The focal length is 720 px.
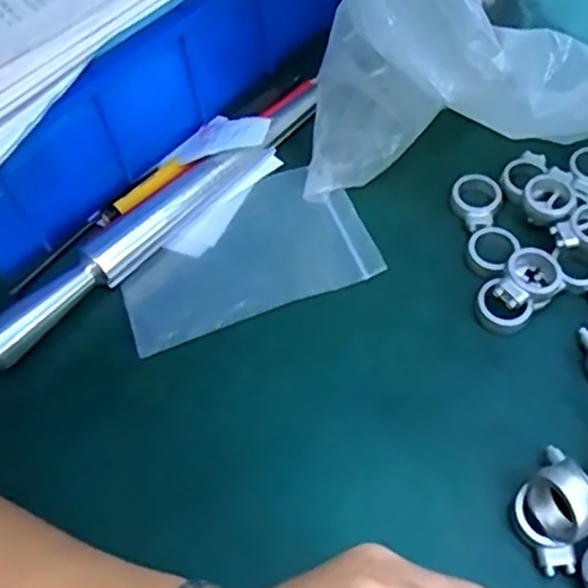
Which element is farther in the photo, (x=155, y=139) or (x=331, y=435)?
(x=155, y=139)

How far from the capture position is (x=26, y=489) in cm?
31.8

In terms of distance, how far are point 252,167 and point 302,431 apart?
0.497 ft

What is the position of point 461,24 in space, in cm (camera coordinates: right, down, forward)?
(6.1, -9.9, 25.2)

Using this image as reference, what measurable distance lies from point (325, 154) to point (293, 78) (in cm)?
6.7

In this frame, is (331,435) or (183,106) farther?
(183,106)

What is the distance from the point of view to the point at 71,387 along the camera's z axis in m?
0.34

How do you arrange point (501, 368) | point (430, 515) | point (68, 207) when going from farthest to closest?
point (68, 207) > point (501, 368) > point (430, 515)

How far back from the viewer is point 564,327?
0.33 m

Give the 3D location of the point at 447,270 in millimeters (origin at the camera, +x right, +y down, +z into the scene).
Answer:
(76, -11, 354)

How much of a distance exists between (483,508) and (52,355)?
0.21 metres

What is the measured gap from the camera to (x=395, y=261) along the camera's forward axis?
1.184 feet

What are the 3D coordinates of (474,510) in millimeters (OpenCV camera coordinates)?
(73, 87, 297)

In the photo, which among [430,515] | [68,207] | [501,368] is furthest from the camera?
[68,207]

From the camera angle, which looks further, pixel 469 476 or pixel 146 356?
pixel 146 356

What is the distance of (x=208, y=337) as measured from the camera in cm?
34.3

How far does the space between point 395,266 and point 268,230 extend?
0.07 m

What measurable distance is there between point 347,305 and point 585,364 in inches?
4.40

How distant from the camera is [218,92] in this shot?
40.2 centimetres

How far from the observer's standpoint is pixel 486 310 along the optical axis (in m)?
0.33

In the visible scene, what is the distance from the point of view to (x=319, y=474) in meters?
0.31

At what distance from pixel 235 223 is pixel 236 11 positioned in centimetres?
11.0

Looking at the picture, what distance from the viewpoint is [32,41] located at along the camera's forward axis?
11.80 inches
